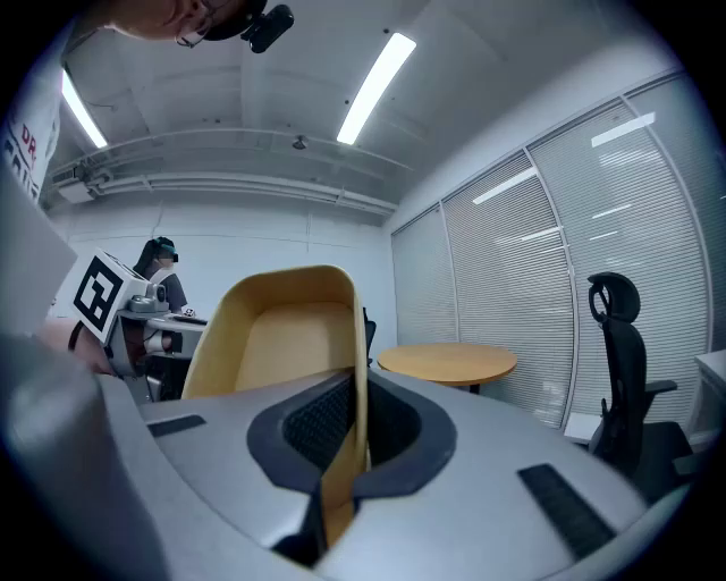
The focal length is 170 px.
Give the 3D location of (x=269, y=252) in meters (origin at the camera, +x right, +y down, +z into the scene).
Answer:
(-1.370, -0.502, 2.293)

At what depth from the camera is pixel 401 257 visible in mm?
2667

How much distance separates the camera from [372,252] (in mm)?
2931

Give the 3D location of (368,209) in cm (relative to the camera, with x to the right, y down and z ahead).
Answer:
(7.7, -127.8, 268.0)

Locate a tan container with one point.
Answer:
[278,342]

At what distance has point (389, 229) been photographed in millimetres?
2930

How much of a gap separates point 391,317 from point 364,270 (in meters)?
0.884

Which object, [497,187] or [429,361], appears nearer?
[429,361]

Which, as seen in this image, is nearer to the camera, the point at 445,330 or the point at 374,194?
the point at 445,330

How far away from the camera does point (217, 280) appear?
6.344ft

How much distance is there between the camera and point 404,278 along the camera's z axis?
2.571 metres

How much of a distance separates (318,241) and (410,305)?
1.726m

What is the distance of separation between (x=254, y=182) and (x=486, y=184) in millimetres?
2754

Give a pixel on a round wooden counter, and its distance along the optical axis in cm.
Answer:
(445, 362), 98.4 cm

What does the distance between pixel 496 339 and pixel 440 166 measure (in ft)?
6.993

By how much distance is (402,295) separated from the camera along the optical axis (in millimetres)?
2621

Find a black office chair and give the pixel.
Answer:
(618,376)

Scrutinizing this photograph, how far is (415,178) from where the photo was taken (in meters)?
2.282

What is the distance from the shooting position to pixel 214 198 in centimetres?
205.5

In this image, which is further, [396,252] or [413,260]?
[396,252]
